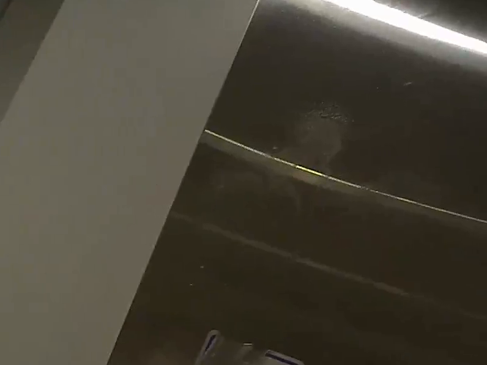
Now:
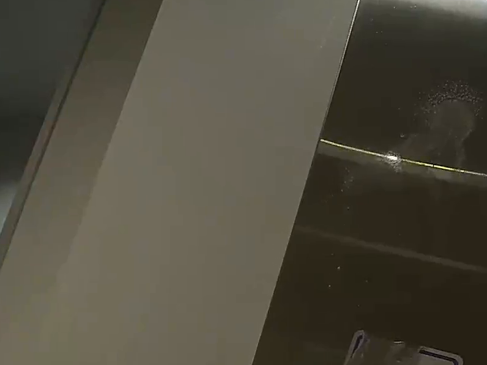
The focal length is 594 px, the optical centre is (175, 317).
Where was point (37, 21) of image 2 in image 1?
out of view
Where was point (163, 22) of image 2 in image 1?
[69, 6]
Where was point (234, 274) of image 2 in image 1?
[107, 264]
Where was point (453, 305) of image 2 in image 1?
[302, 312]
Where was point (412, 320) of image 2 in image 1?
[263, 323]
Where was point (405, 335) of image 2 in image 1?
[256, 337]
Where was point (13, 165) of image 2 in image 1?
out of view
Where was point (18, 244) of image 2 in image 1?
out of view
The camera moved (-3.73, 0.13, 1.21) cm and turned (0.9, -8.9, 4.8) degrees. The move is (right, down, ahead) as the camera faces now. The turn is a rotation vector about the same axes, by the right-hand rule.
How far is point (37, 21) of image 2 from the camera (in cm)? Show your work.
In image 1: out of view, so can't triangulate
Estimated depth ≈ 272.5 cm
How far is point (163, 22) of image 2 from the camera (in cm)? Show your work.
In image 1: (69, 6)
Lens distortion: too large to triangulate
Estimated depth ≈ 76.9 cm
